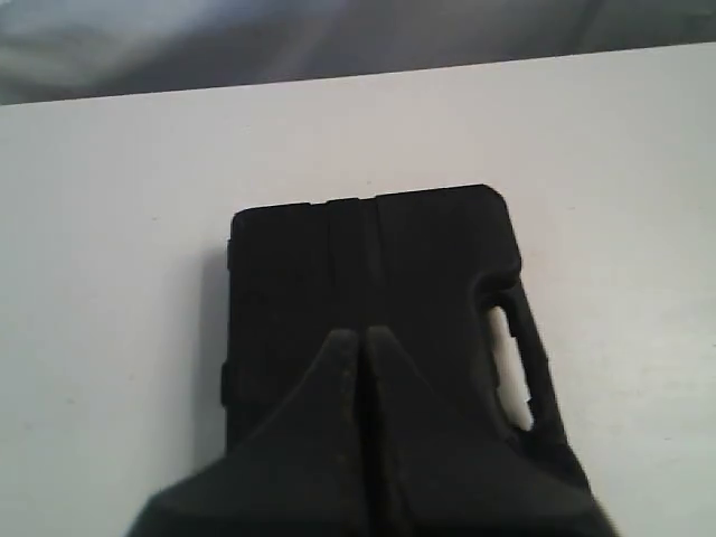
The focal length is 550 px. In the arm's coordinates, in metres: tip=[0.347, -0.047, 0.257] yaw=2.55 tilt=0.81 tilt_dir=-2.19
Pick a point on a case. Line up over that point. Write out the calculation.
Case: at (380, 274)
Where the gripper would land: (346, 473)
Offset right in the image ~ 0.022 m
Offset up in the image ~ 0.127 m
Image right, in the arm's axes = (cos(yaw), sin(yaw)) = (cos(2.55), sin(2.55)) = (-0.830, 0.558)
Image up, in the arm's axes = (-sin(yaw), cos(yaw)) = (-0.558, -0.830)
Move = offset right * image right + offset up * image up = 0.022 * (-0.830, 0.558) + 0.127 * (-0.558, -0.830) = (-0.089, -0.093) m
Target = tip + move = (0.347, -0.047) + (-0.089, -0.093) = (0.258, -0.140) m
Length of the move = sqrt((-0.089)**2 + (-0.093)**2) = 0.129 m
Lined up to begin with (within 0.02 m)? 0.129 >= 0.02, so no
